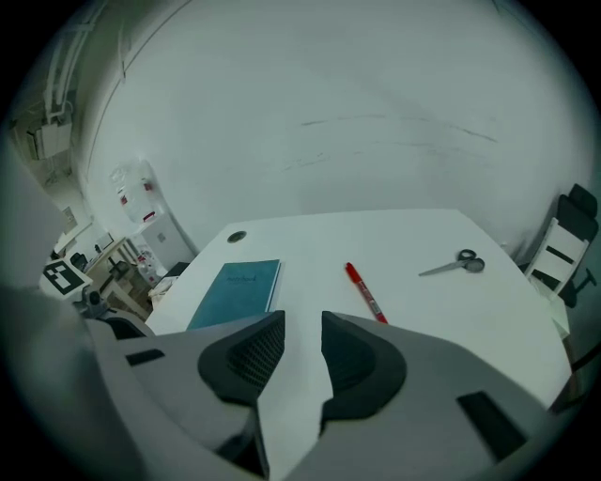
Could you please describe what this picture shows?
A wide-angle view past two dark gripper fingers shows a white table against a pale wall, with a teal notebook, a red pen and a pair of scissors on it.
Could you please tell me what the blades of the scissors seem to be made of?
Metal
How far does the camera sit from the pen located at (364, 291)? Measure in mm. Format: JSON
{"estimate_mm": 214}
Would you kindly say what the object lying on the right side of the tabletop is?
A pair of scissors
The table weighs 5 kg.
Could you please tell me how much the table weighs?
5 kg
